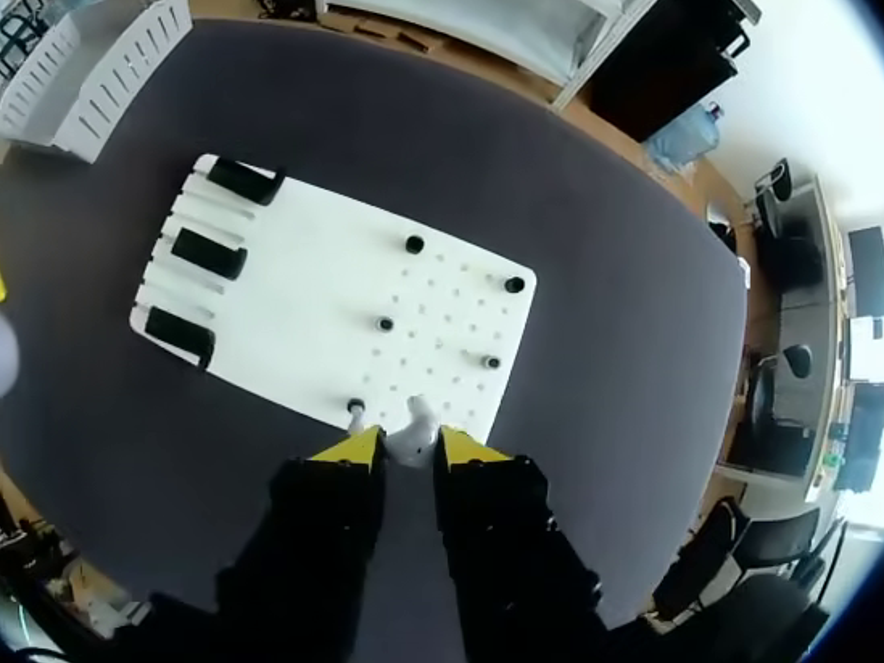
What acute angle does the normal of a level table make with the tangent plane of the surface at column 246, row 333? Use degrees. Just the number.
89
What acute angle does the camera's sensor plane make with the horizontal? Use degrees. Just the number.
13
